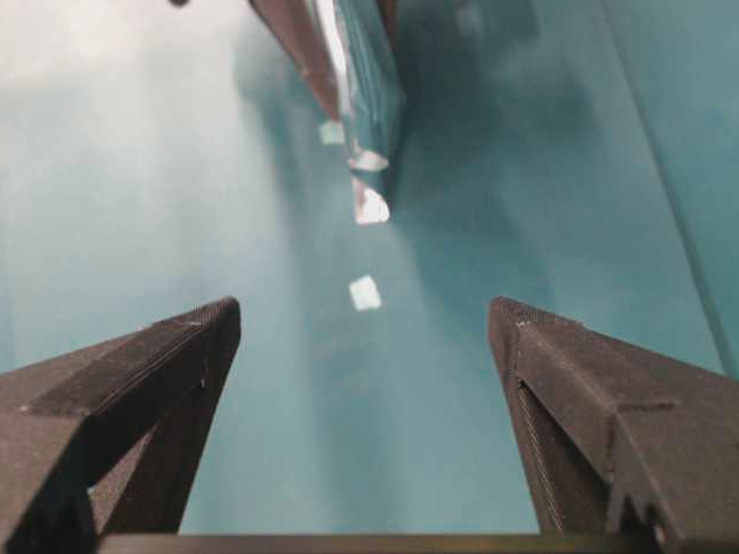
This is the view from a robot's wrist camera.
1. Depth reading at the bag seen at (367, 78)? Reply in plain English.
About 0.232 m.
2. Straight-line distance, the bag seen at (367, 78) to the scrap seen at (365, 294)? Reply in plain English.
It comes to 0.154 m.
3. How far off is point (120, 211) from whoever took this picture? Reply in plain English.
0.397 m from the camera.
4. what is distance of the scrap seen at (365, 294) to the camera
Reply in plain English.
Roughly 0.370 m.
